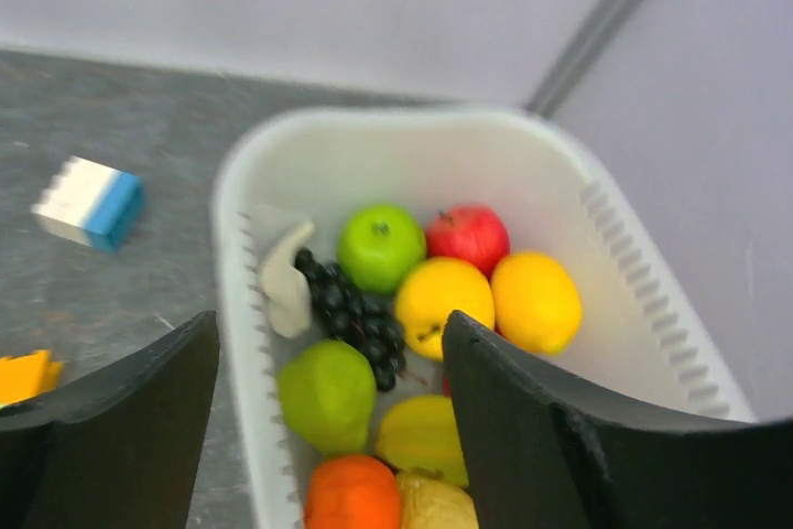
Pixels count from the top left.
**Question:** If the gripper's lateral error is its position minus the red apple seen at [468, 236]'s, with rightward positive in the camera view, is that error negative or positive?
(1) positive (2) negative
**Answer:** 2

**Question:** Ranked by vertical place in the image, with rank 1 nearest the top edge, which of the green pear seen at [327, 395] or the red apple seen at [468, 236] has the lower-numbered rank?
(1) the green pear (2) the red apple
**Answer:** 2

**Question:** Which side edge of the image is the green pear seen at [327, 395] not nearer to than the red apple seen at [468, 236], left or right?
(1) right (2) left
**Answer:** 1

